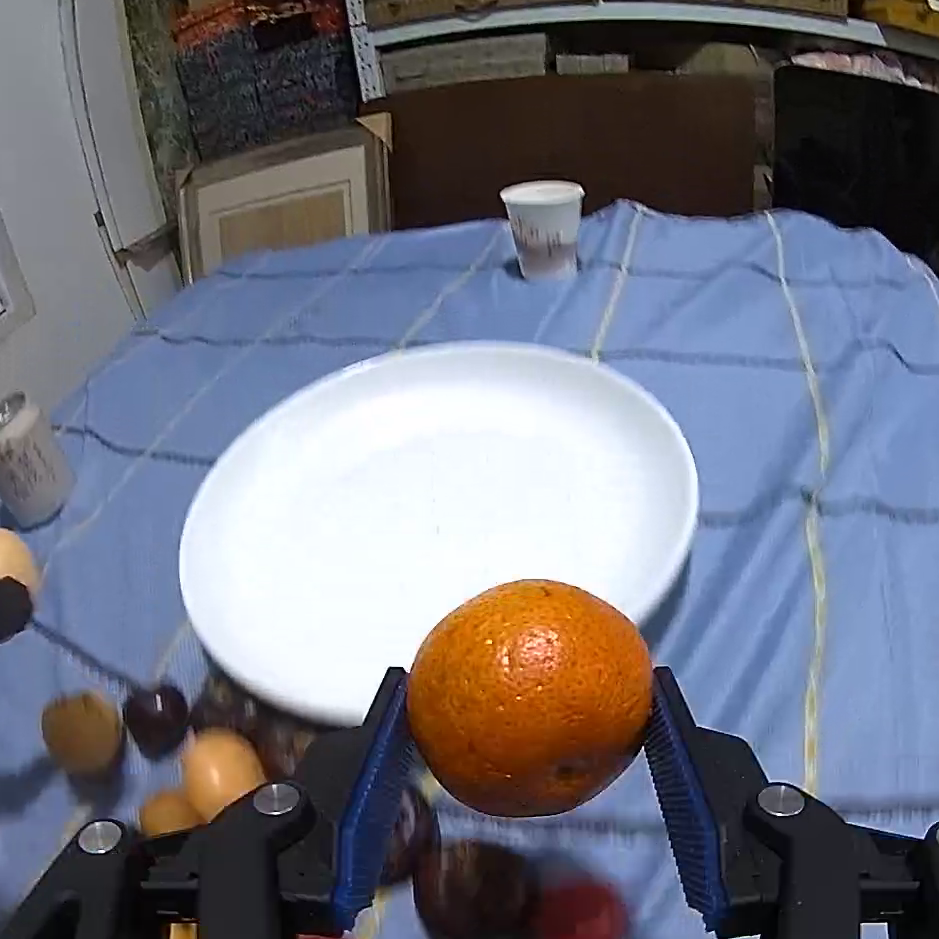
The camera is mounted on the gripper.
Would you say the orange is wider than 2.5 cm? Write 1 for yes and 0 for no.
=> 1
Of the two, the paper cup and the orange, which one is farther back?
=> The paper cup.
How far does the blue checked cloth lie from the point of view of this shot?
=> About 31.7 cm.
